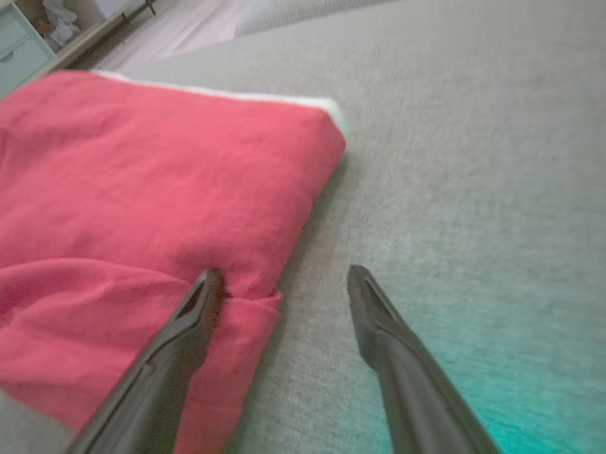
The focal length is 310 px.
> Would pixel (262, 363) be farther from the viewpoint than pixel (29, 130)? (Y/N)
N
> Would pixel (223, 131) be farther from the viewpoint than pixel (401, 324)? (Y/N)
Y
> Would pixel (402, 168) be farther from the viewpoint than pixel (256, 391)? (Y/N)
Y
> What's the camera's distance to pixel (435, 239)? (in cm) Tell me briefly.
Looks like 10.8 cm.
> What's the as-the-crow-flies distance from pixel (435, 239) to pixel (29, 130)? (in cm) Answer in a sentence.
I'd say 16.7 cm.
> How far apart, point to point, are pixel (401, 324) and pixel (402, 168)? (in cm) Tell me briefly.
~7.2 cm
